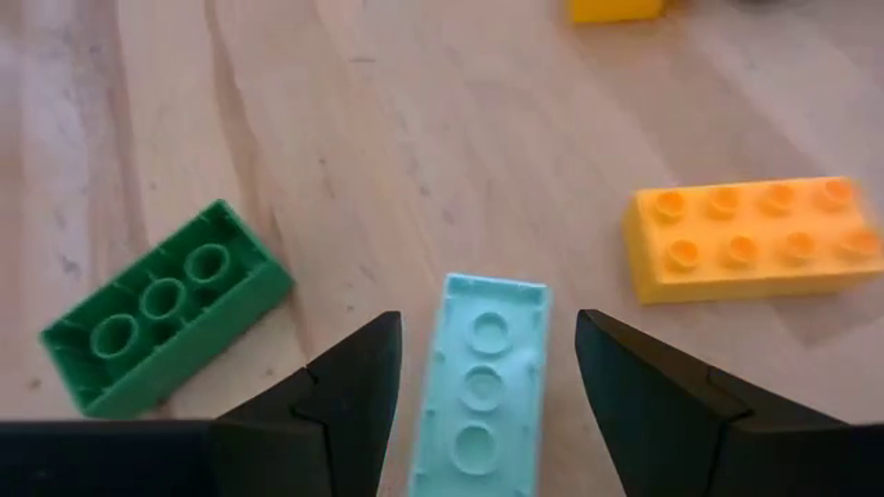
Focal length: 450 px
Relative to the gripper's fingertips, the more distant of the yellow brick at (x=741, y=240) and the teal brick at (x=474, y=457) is the yellow brick.
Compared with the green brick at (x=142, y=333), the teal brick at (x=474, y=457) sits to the right in the photo.
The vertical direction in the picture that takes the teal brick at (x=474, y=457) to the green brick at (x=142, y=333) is up.
